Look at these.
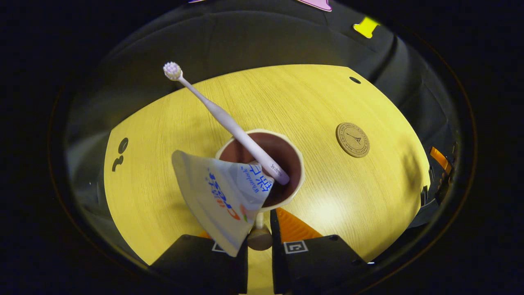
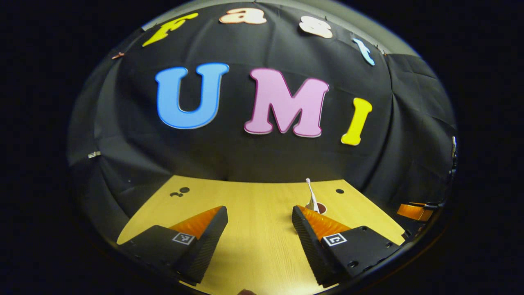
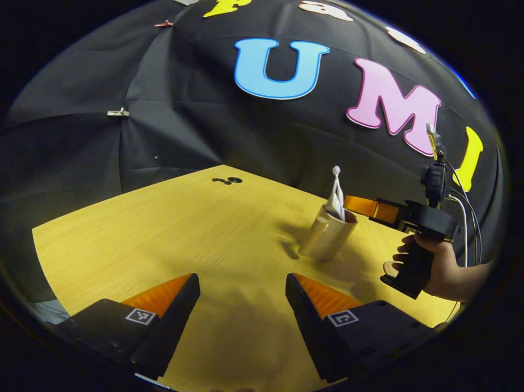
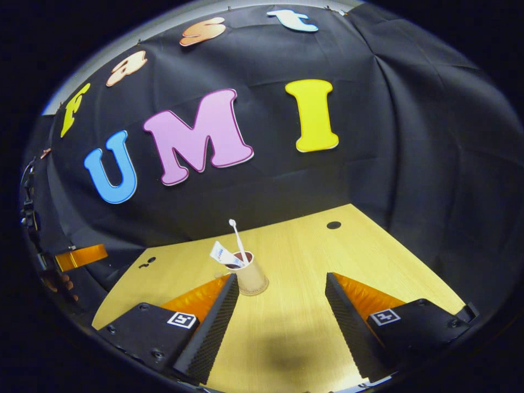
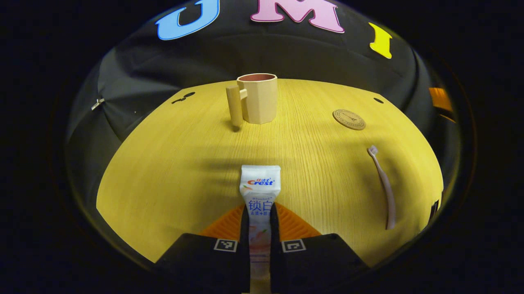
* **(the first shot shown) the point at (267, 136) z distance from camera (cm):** 11.8
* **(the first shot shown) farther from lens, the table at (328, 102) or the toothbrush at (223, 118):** table
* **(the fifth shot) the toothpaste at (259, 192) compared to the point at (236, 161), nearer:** toothpaste at (259, 192)
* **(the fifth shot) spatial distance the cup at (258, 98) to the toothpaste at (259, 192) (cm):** 16.8
